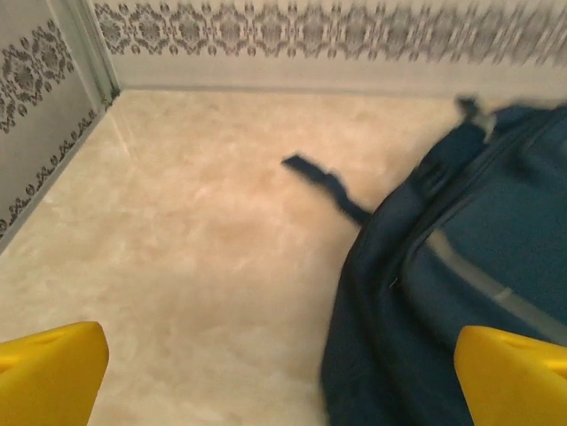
(1) Need depth of the surface at (469, 314) from the camera.
Solution: The estimated depth of the surface at (469, 314) from the camera is 21.2 centimeters.
(2) How long would a straight line from the surface at (243, 43) to the surface at (37, 214) be?
Solution: The distance from the surface at (243, 43) to the surface at (37, 214) is 35.4 centimeters.
(3) Tell me which of the surface at (119, 48) and the surface at (353, 240) is more distant from the lens.
Solution: From the camera's viewpoint, the farther of the surface at (119, 48) and the surface at (353, 240) is the surface at (119, 48).
(4) How far is the surface at (222, 125) from where the picture was taken?
Solution: The surface at (222, 125) lies at roughly 46.2 centimeters from the camera.
(5) From this vantage point, how far off is the surface at (115, 185)?
Solution: The range from the camera to the surface at (115, 185) is 38.4 centimeters.
(6) Along the viewing direction, how far away is the surface at (243, 43)?
Solution: The camera's distance to the surface at (243, 43) comes out to 51.2 centimeters.
(7) Does the gap between the lens and the surface at (37, 214) exceed 20 centimeters?
Solution: Yes.
